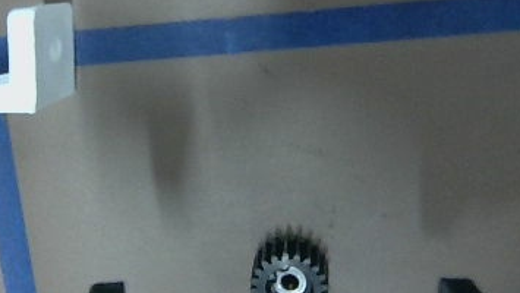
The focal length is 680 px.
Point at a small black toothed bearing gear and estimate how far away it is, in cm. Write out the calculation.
Position in the image: (289, 268)
Endpoints: (252, 276), (327, 276)
Size in pixels = 327 − 252 = 75 px
Actual size ≈ 2.1 cm
Depth = focal length × actual size ÷ size in pixels = 680 × 2.1 ÷ 75 = 19.0 cm
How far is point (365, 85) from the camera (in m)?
0.181
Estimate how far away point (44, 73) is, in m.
0.166
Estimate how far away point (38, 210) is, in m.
0.199
